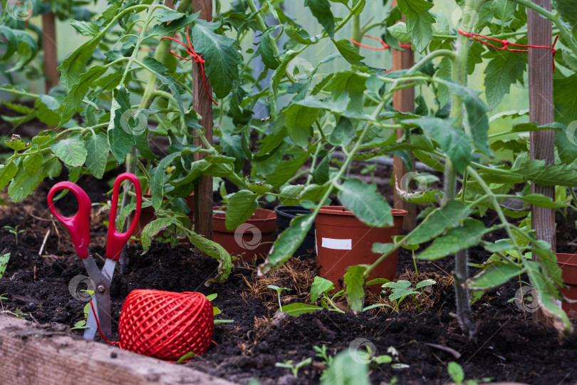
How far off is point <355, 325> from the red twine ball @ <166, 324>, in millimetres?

Approximately 208 mm.

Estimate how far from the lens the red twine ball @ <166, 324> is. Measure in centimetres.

I'd estimate 77.0 cm.

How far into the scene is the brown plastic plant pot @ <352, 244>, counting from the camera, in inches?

37.3 in.

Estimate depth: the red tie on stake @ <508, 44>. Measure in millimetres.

882 mm from the camera.

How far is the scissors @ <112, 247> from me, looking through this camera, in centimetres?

The scissors @ <112, 247> sits about 81.9 cm away.

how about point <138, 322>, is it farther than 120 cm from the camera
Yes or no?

No

